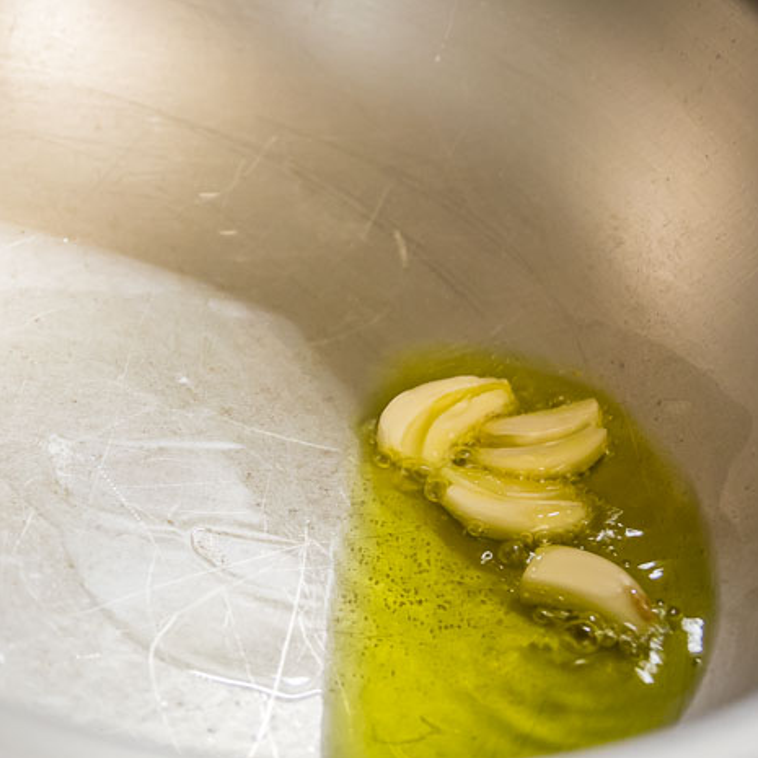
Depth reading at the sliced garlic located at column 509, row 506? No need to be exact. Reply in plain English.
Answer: The sliced garlic located at column 509, row 506 lies at roughly 0.38 metres from the camera.
